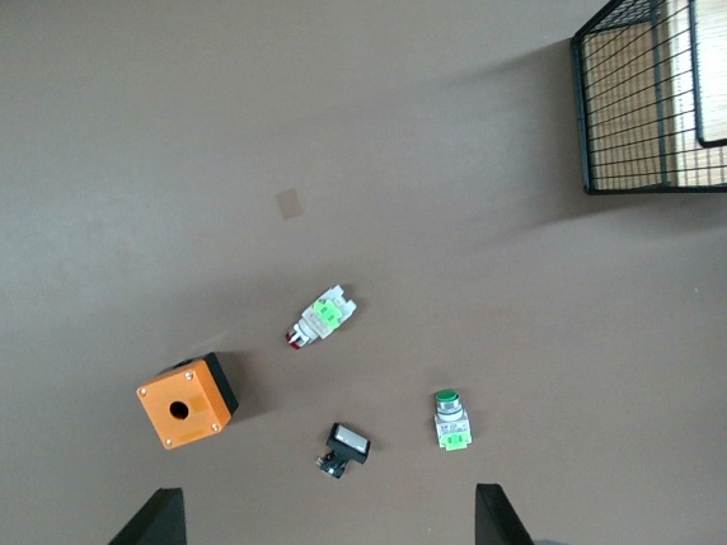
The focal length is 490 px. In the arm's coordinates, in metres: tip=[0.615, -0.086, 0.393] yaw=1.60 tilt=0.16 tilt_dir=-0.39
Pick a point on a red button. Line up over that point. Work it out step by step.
Red button: pixel (315, 323)
Spot straight below the gripper: (379, 281)
Offset right in the picture ≈ -0.069 m
Offset up in the picture ≈ -0.040 m
Picture right, in the arm's axes = (cos(yaw), sin(yaw)) = (cos(1.60), sin(1.60)) = (-0.029, 1.000)
Picture up, in the arm's axes = (-sin(yaw), cos(yaw)) = (-1.000, -0.029)
Move = offset right · picture right + offset up · picture up = -0.069 · (-0.029, 1.000) + (-0.040) · (-1.000, -0.029) = (0.042, -0.068) m
Target = tip + move = (0.615, -0.086) + (0.042, -0.068) = (0.657, -0.154) m
Length of the move = √(0.042² + (-0.068)²) = 0.080 m
Already lined up (within 0.02 m)? 0.080 ≥ 0.02, so no
